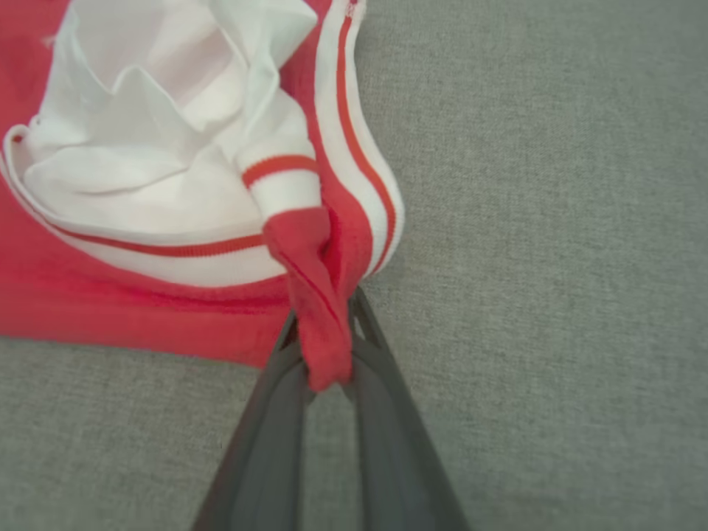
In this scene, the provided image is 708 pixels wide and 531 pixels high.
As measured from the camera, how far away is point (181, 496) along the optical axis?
0.102 m

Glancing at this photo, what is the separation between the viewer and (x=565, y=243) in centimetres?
13.7

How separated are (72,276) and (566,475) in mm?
172

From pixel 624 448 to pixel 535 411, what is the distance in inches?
1.11

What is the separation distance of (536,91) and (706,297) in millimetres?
101

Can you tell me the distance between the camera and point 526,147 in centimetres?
15.1

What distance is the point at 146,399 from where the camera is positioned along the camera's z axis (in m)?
0.109

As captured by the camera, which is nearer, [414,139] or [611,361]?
[611,361]

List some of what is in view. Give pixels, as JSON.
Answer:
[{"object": "garment", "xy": [321, 324]}]

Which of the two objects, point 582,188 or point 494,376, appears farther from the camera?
point 582,188

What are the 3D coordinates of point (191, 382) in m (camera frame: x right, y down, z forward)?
(-0.052, 0.038, 0.112)

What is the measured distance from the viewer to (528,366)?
12.1cm

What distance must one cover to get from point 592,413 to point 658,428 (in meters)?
0.021

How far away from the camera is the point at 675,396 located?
0.401ft

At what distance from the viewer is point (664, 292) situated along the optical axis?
0.134 metres

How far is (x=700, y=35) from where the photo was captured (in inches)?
7.40

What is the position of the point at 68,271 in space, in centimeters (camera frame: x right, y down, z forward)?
(-10.2, 0.2, 11.8)
